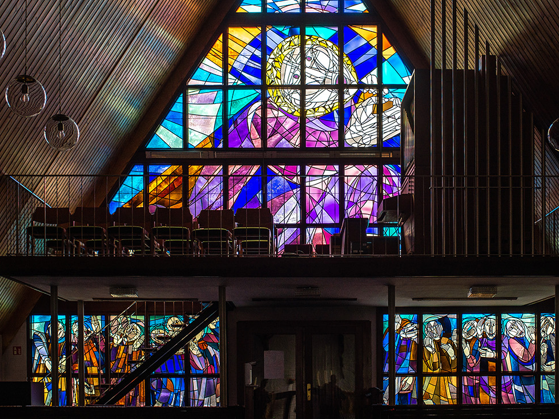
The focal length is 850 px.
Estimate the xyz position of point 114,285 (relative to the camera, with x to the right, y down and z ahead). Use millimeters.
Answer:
(-2286, 1054, 11993)

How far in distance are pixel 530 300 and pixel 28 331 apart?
9346 mm

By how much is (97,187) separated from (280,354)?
17.0ft

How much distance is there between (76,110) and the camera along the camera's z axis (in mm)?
13936

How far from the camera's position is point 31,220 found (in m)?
13.0

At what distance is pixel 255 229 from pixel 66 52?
3.72 m

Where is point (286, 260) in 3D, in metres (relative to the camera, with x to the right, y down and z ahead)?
(0.09, 0.67, 11.32)

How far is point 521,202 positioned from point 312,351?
483 centimetres

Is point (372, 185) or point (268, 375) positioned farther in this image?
point (372, 185)

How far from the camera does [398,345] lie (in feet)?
53.9

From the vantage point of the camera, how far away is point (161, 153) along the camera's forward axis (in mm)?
17169

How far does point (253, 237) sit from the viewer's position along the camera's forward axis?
40.8 ft

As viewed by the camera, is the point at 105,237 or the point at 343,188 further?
the point at 343,188

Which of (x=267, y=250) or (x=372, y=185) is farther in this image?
(x=372, y=185)

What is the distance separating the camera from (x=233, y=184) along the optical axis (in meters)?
17.3

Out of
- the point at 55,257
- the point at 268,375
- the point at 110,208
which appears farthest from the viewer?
the point at 110,208

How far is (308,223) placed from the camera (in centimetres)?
1713

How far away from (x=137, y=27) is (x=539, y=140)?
6.89 metres

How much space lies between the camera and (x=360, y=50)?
17.6 m

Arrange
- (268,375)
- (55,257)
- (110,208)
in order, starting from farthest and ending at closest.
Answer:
(110,208), (268,375), (55,257)

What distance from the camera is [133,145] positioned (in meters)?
17.0

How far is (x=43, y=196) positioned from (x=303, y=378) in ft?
17.1

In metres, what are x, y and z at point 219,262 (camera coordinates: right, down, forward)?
(-0.79, 0.71, 11.37)
